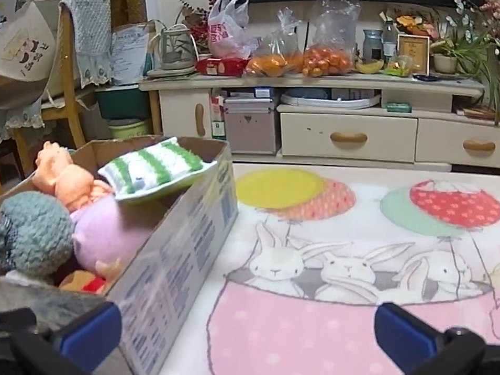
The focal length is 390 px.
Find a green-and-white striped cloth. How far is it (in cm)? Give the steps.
Position in the image: (154, 167)
Edges: (111, 186), (198, 155)
Span in the image = √((198 − 111)² + (186 − 155)²) = 92 px
True span ≈ 8.2 cm
Depth = focal length × true span ÷ span in the image = 390 × 8.2 ÷ 92 = 34.8 cm
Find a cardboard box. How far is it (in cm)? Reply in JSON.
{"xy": [175, 266], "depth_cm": 30.5}
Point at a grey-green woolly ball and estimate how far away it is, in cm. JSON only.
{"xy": [31, 235], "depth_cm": 29.2}
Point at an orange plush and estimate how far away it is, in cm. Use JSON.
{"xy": [70, 177], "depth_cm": 38.8}
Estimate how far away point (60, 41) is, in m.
1.314
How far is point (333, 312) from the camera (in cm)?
32.7
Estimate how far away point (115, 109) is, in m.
1.626
